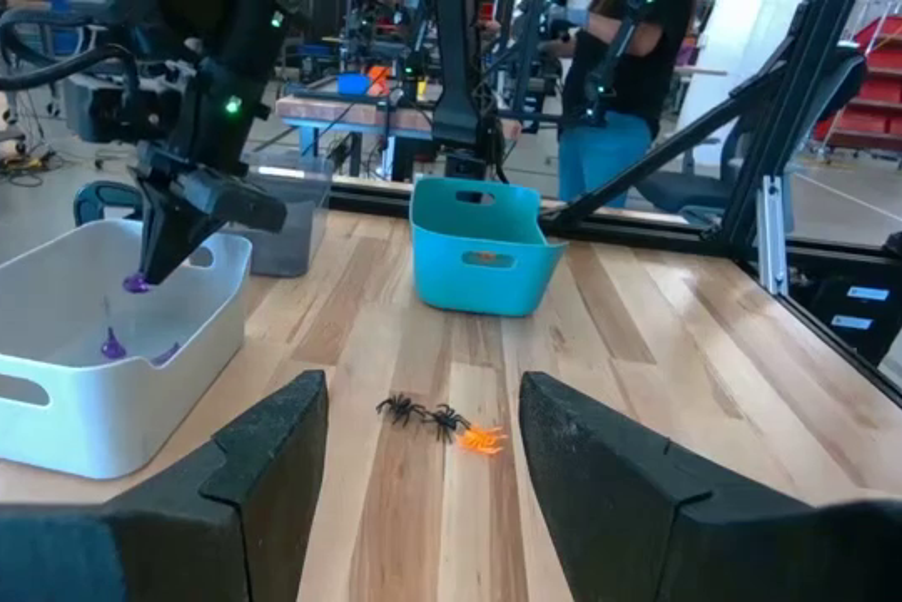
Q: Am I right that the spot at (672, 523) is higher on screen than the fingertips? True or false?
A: False
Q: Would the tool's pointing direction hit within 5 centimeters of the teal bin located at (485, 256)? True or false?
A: False
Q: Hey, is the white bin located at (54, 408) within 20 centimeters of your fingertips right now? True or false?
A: False
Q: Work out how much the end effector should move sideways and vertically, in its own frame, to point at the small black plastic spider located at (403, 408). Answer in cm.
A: Right 0.5 centimeters, down 14.2 centimeters
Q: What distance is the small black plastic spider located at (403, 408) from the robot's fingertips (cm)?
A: Approx. 27.6 centimeters
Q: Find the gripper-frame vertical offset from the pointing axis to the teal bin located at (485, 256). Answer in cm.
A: Down 7.1 centimeters
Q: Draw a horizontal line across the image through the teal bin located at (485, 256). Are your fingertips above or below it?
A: Below
